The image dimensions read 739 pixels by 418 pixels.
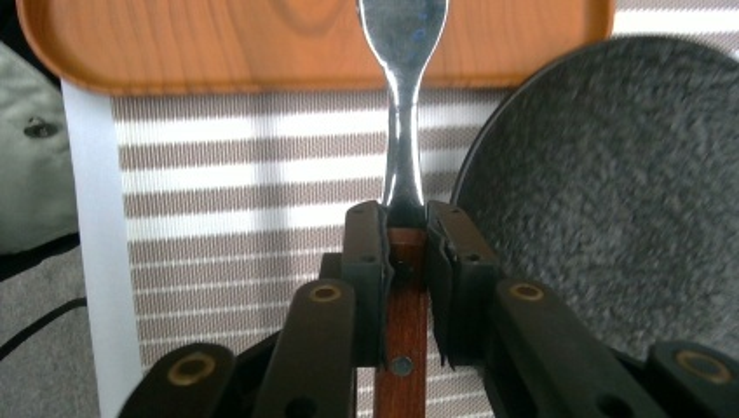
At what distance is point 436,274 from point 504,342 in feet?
0.073

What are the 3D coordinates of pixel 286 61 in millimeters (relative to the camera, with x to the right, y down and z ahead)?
(-39, -70, 179)

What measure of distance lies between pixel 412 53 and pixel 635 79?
0.151m

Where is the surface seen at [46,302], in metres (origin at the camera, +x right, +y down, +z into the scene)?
(-0.631, 0.183, 0.736)

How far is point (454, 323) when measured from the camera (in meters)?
0.078

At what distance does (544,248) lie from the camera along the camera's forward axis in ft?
0.645

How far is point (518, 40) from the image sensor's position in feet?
0.633

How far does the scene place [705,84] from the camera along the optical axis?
190 millimetres

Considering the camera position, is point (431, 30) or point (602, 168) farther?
point (602, 168)

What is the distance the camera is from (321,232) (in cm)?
19.1

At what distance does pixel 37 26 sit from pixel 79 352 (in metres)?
0.810

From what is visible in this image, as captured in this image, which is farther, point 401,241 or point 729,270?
point 729,270

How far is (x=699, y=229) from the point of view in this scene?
0.679 feet

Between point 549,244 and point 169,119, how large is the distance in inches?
7.80

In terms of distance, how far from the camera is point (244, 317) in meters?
0.190

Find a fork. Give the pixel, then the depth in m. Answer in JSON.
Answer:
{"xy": [403, 87], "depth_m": 0.100}

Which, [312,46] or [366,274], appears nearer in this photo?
[366,274]

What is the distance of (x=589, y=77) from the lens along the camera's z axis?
7.14 inches
